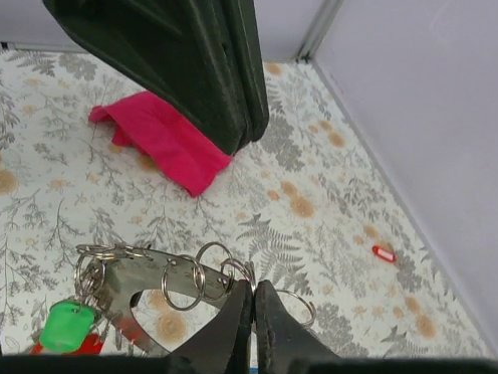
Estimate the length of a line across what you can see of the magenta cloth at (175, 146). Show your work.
True span ≈ 18.1 cm
Endpoints: (112, 104), (216, 174)
Span in the image = √((216 − 112)² + (174 − 104)²) = 125 px
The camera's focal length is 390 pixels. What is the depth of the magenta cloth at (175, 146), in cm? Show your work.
Depth = focal length × true span ÷ span in the image = 390 × 18.1 ÷ 125 = 56.5 cm
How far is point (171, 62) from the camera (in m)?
0.12
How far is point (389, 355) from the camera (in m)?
0.60
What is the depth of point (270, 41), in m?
0.91
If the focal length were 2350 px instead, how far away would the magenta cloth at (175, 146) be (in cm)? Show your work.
Depth = focal length × true span ÷ span in the image = 2350 × 18.1 ÷ 125 = 340.3 cm
